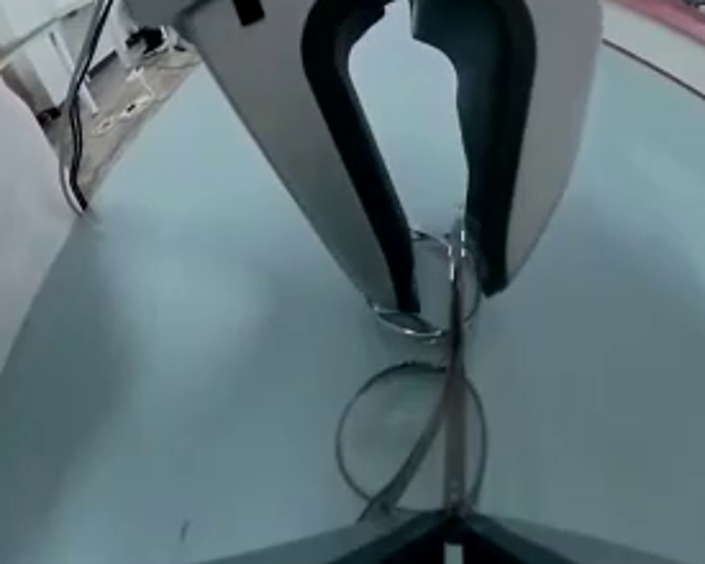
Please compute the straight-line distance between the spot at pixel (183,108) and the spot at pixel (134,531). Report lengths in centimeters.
approx 36.5cm
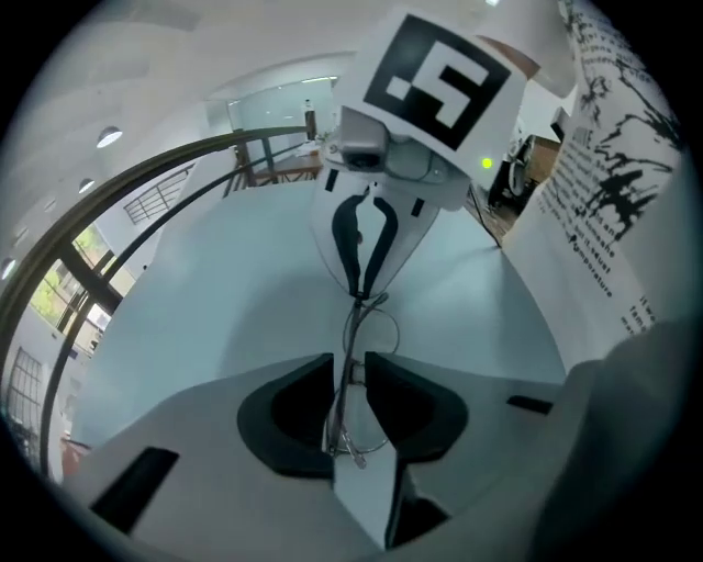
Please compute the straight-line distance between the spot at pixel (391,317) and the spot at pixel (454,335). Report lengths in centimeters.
approx 7.4cm
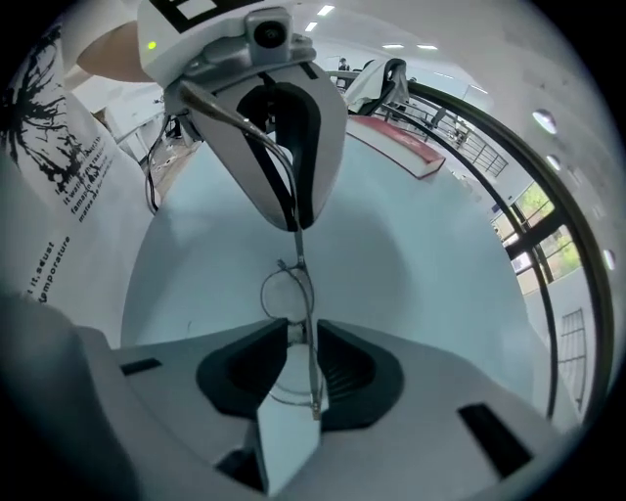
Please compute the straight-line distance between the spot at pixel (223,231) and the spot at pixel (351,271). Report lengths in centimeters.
approx 17.7cm
